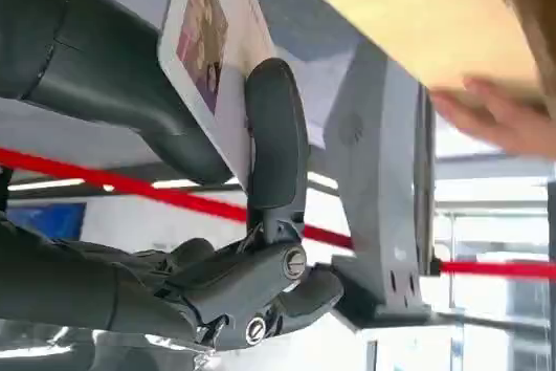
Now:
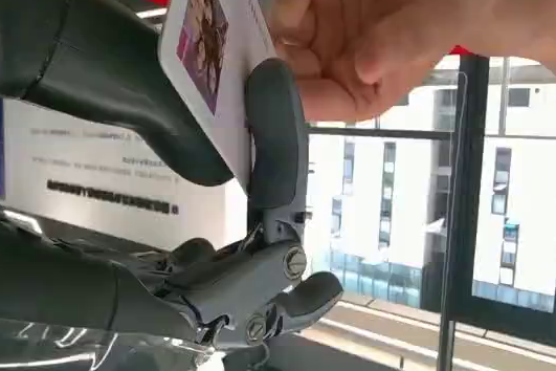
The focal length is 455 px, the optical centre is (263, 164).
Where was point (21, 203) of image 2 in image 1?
hidden
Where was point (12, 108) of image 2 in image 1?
hidden
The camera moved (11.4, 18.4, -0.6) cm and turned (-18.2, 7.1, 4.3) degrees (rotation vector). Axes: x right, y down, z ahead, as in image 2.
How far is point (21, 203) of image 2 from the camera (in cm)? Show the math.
In image 1: hidden, so can't triangulate
Depth ≈ 426.5 cm
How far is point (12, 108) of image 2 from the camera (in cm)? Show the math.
In image 1: hidden, so can't triangulate
Depth ≈ 437.7 cm
